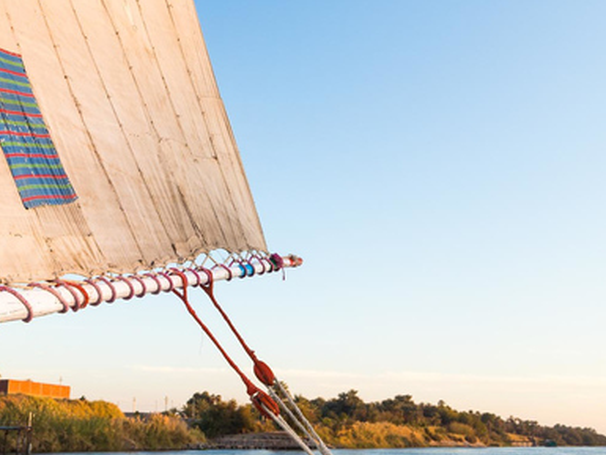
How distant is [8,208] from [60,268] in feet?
1.56

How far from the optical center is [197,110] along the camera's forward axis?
691cm

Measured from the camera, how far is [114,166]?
5.08 meters

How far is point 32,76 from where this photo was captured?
14.5 ft

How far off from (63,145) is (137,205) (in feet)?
2.75

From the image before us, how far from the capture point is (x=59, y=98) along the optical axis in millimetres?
4656

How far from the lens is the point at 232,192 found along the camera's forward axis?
7.01 metres

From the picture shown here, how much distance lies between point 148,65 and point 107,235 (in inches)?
84.6

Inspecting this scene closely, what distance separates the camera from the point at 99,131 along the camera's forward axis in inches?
200

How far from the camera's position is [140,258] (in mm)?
5050

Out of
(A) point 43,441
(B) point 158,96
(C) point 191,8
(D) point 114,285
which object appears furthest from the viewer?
(A) point 43,441

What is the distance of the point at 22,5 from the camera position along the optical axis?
462 cm

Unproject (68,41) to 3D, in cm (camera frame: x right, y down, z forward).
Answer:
(-169, -134, 503)

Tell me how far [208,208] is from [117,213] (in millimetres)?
1550

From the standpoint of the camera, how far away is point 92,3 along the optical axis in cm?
560

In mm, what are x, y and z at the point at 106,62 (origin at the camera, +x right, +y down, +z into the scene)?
(-1544, -1295, 5508)

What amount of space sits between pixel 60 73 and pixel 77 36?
530mm

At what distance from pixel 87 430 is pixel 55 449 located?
323 cm

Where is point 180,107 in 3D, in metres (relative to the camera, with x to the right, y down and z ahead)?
(-1.14, -1.11, 6.58)

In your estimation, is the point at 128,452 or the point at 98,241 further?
the point at 128,452

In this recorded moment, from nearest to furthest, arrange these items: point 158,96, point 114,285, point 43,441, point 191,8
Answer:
point 114,285
point 158,96
point 191,8
point 43,441

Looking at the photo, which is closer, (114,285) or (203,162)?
(114,285)

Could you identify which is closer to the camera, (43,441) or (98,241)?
(98,241)
